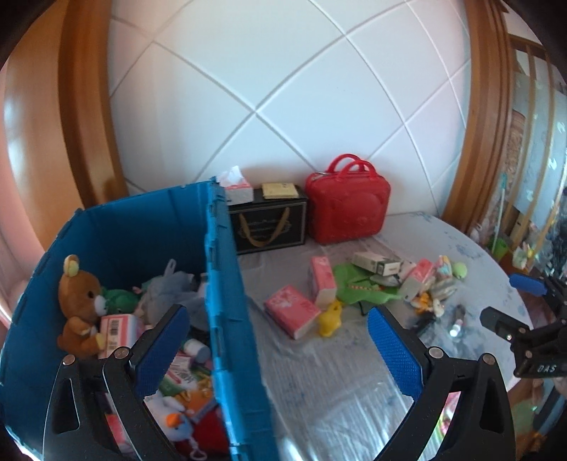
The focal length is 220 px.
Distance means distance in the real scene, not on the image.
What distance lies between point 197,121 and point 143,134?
0.580ft

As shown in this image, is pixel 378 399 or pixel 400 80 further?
pixel 400 80

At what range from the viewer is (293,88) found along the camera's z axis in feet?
1.792

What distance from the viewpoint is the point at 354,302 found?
50.3 cm

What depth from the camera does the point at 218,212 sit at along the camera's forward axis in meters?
0.356

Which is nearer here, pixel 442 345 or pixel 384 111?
pixel 442 345

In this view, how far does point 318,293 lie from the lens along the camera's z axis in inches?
19.72

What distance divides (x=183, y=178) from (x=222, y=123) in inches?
8.43

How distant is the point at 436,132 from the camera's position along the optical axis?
73.2 centimetres

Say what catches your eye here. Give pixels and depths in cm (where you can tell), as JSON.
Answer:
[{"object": "brown bear", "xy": [79, 301]}, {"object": "blue container", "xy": [226, 319], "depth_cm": 19.5}]

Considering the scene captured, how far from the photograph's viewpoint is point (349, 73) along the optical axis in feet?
1.766

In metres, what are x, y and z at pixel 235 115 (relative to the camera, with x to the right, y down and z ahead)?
(-0.132, -0.376, 0.562)

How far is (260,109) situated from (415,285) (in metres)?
0.680

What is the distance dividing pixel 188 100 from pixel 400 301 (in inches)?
33.63

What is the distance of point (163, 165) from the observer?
587mm

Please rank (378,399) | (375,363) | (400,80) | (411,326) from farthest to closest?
1. (400,80)
2. (411,326)
3. (375,363)
4. (378,399)

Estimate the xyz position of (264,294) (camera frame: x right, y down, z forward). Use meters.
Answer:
(-0.039, 0.143, 0.580)

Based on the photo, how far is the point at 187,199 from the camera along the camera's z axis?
1.576 feet
